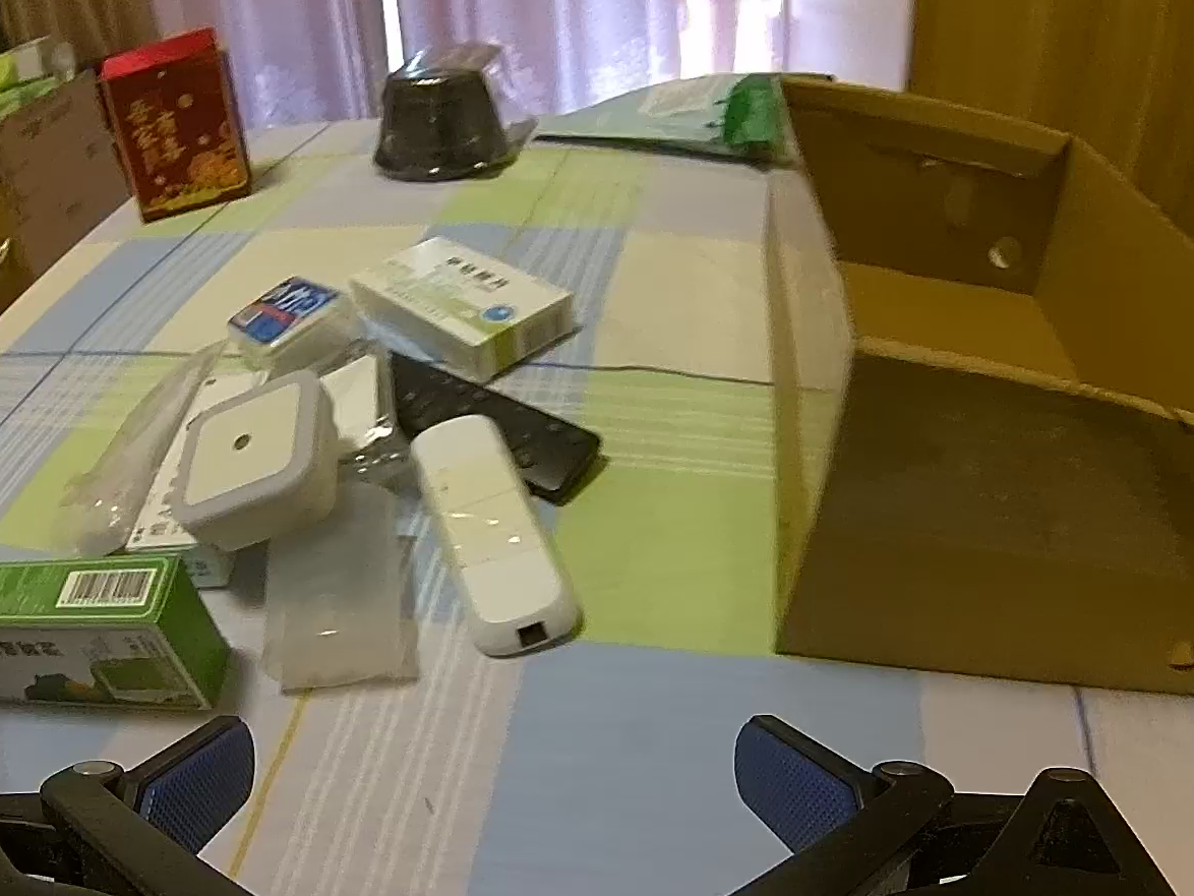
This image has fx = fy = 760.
the depth move for the cardboard box located at (x=1040, y=434) to reach the black remote, relative to the camera, is farther
Carrying the black remote to the cardboard box located at (x=1040, y=434) means a horizontal move to the right in the frame.
The horizontal direction the cardboard box located at (x=1040, y=434) must move in the image to reach the white dongle is left.
Pushing the white dongle to the cardboard box located at (x=1040, y=434) moves it, in depth from the camera, closer
the on-screen vertical direction for getting the cardboard box located at (x=1040, y=434) to the white dongle is down
